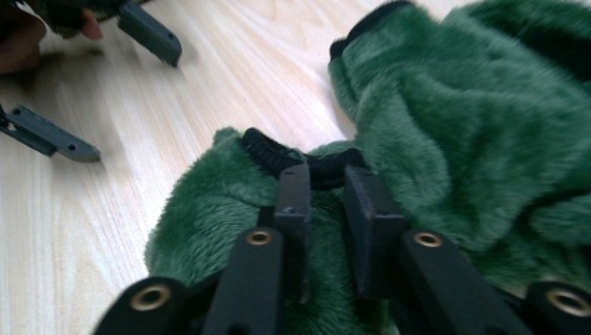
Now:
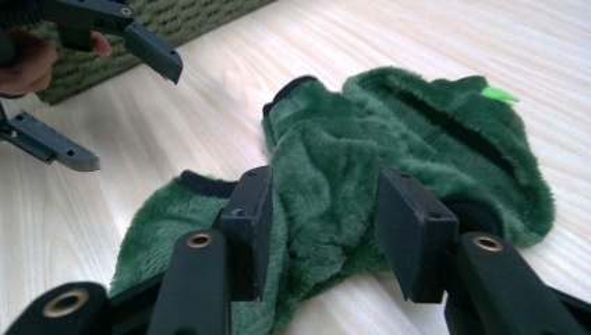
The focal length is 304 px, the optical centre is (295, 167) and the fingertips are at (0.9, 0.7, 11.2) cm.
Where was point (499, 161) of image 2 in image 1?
out of view
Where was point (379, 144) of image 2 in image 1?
[544, 100]
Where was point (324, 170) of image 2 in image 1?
[437, 138]
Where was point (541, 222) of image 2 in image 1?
out of view
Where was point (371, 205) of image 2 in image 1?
[533, 196]
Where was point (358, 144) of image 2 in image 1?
[503, 99]
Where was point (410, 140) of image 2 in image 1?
[571, 97]
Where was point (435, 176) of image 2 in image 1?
out of view
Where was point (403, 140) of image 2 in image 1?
[560, 96]
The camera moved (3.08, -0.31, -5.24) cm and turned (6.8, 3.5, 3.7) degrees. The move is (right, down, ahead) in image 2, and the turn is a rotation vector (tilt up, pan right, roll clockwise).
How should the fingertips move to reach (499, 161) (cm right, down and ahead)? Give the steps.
In image 1: out of view, so can't triangulate
Depth ≈ 17.4 cm
Right of the camera = (x − centre x) × depth / focal length = (499 − 295) × 17.4 / 304 = 11.7 cm
Down from the camera = (y − centre y) × depth / focal length = (161 − 167) × 17.4 / 304 = -0.3 cm
Offset = (right, down, depth) − fingertips = (11.7, -0.3, 17.4) − (0.9, 0.7, 11.2) = (10.8, -1.0, 6.2) cm
Between the fingers? no
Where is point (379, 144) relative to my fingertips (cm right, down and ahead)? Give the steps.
In image 1: (544, 100)
Lens distortion: small
Without the rotation = (544, 100) rotated by (-6.8, -3.5, -3.7) degrees = (506, 125)
Shift in x = 506 − 379 = 127 px
Pixels from centre = 506 − 295 = 211 px
Depth = (focal length × move right − pixels from centre × move ahead) / shift = (304 × 3.08 − 211 × (-5.24)) / 127 = (936.32 − (-1105.64)) / 127 = 2041.96 / 127 = 16.1 cm
Right of the camera = (x − centre x) × depth / focal length = (379 − 295) × 16.1 / 304 = 4.4 cm
Down from the camera = (y − centre y) × depth / focal length = (144 − 167) × 16.1 / 304 = -1.2 cm
Offset = (right, down, depth) − fingertips = (4.4, -1.2, 16.1) − (0.9, 0.7, 11.2) = (3.5, -1.9, 4.9) cm
Between the fingers? no
